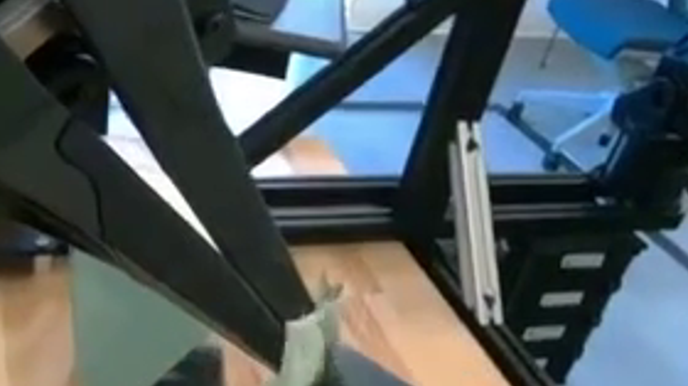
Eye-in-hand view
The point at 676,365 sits 212cm from the camera.
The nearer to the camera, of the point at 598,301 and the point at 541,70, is the point at 598,301.
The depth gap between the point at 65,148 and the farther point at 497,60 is 49cm.
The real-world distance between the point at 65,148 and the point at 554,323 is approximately 73cm.
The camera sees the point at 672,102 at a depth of 81cm.
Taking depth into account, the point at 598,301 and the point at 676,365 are 146cm apart.
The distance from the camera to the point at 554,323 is 81cm.
